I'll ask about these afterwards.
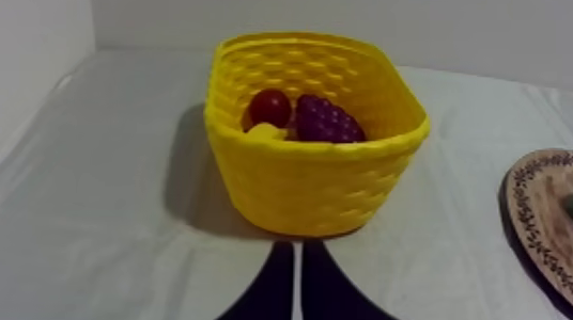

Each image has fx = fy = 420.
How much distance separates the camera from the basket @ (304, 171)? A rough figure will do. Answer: 31 centimeters
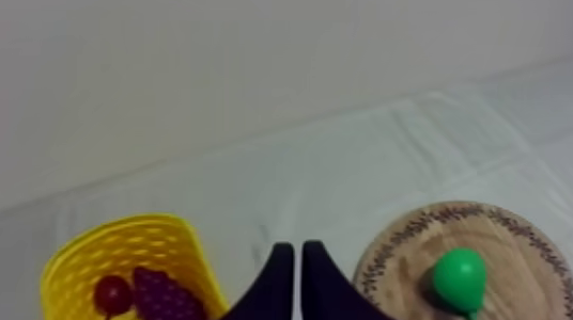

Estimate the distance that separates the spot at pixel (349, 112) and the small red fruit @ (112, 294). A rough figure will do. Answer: 51 centimeters
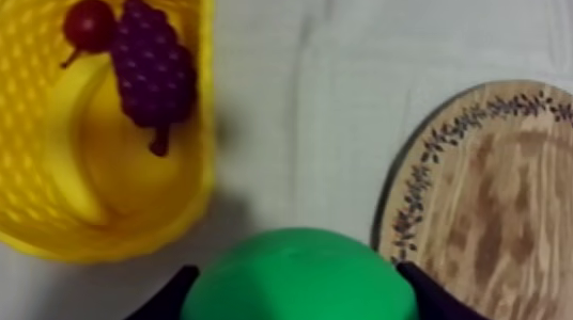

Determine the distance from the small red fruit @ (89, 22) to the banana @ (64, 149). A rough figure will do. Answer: 11 centimeters
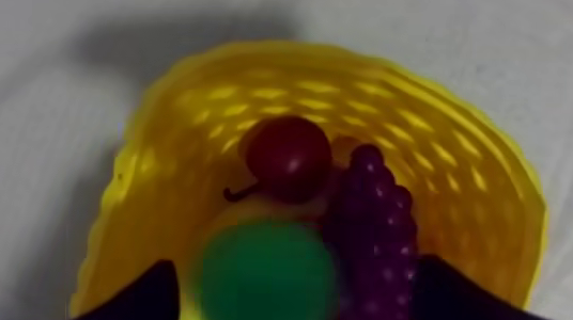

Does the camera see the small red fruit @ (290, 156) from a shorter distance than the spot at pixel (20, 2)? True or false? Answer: True
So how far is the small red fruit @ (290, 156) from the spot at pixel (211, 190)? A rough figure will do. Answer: 5 centimeters
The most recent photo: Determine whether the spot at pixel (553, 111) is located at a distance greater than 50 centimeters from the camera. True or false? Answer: False
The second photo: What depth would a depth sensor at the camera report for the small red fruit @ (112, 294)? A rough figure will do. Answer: 46 centimeters
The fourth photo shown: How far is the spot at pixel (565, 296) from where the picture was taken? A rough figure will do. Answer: 27 centimeters
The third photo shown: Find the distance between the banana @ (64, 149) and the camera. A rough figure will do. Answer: 32 centimeters
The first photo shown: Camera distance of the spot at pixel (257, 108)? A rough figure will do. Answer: 48 centimeters
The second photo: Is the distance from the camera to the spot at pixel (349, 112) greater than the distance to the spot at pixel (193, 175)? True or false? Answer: True
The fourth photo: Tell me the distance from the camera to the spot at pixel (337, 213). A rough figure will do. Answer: 23 centimeters
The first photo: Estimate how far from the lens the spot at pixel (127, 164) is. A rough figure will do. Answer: 44 centimeters
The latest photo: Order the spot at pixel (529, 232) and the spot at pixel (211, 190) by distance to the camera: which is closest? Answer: The spot at pixel (529, 232)
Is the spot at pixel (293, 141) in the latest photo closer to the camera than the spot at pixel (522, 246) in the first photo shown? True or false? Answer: True
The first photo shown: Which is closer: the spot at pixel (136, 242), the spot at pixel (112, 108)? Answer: The spot at pixel (136, 242)
